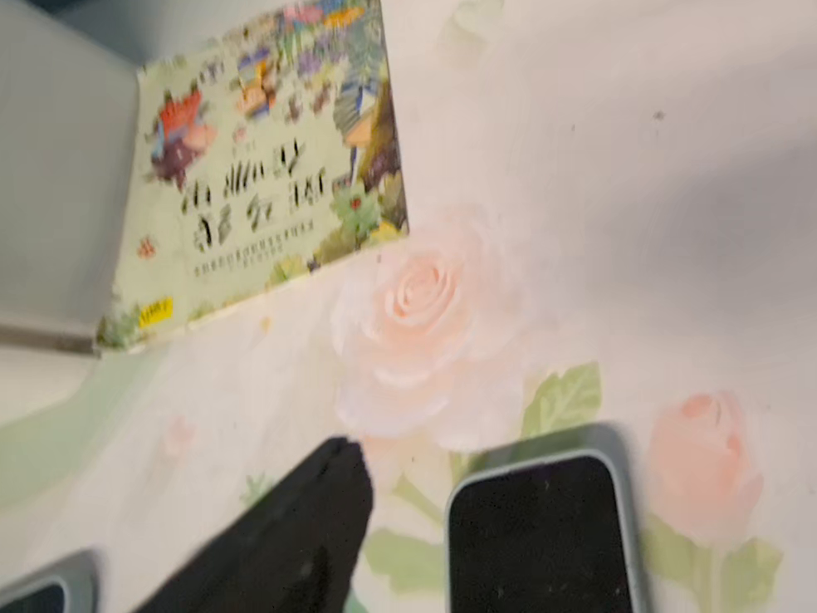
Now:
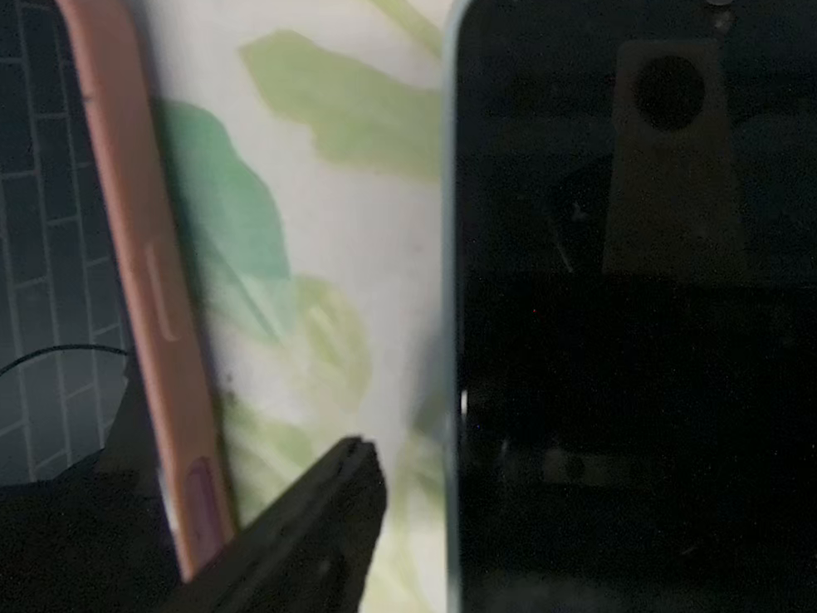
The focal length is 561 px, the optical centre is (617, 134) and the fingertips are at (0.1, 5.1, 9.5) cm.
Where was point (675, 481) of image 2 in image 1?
out of view
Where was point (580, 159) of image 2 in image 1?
[500, 565]
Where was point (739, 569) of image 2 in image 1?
out of view
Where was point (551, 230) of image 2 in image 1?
[488, 605]
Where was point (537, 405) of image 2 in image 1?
out of view
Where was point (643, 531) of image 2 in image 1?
out of view
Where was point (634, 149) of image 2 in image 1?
[519, 554]
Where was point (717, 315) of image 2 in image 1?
out of view
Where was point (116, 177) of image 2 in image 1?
out of view
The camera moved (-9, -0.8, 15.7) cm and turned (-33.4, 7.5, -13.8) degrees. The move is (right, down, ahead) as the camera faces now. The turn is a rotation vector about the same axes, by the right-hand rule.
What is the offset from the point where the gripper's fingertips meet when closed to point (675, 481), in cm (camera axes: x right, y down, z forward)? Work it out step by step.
Match in image 1: out of view, so can't triangulate
Depth: about 9.7 cm
Right of the camera: about 1.0 cm
Down from the camera: about 5.6 cm
Offset = (right, down, depth) - fingertips = (1.0, 5.6, 9.7) - (0.1, 5.1, 9.5) = (0.9, 0.5, 0.2) cm
Between the fingers? yes
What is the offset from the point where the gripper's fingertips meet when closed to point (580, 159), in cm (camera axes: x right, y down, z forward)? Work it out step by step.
Match in image 1: (500, 565)
Lens distortion: small
Corrected for the turn = (500, 565) rotated by (33.4, -7.5, 13.8) degrees = (403, 145)
Shift in x = 403 - 580 = -177 px
Pixels from centre = 403 - 617 = -214 px
Depth = (focal length * move right - pixels from centre * move ahead) / shift = (561 * (-9) - (-214) * 15.7) / (-177) = (-5049 - (-3359.8)) / (-177) = -1689.2 / (-177) = 9.5 cm
Right of the camera = (x - centre x) * depth / focal length = (580 - 617) * 9.5 / 561 = -0.6 cm
Down from the camera = (y - centre y) * depth / focal length = (159 - 134) * 9.5 / 561 = 0.4 cm
Offset = (right, down, depth) - fingertips = (-0.6, 0.4, 9.5) - (0.1, 5.1, 9.5) = (-0.7, -4.7, 0.0) cm
Between the fingers? no
